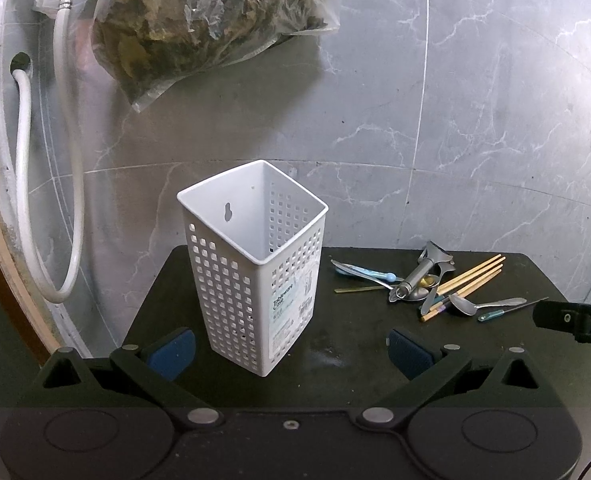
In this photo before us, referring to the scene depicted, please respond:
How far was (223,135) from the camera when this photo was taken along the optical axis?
369mm

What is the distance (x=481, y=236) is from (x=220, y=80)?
1.789ft

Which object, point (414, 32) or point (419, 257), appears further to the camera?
point (419, 257)

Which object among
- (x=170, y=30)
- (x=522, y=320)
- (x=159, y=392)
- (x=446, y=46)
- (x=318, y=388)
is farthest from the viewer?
(x=522, y=320)

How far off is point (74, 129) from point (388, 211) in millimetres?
507

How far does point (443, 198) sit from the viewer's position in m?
0.46

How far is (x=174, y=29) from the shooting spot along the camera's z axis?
174 mm

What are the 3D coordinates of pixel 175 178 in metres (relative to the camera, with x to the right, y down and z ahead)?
(-0.171, -0.090, 0.388)

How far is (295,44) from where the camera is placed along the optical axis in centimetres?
32.0

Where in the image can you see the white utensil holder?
[254, 262]

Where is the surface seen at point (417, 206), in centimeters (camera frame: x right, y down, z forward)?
(20.8, -5.8, 46.4)

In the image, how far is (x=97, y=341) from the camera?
469 millimetres

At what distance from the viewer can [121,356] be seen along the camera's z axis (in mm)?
78

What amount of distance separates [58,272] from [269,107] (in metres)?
0.46

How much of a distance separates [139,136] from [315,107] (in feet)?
0.80

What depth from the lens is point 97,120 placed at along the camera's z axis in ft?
1.06

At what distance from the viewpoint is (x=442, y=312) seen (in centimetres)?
39.0
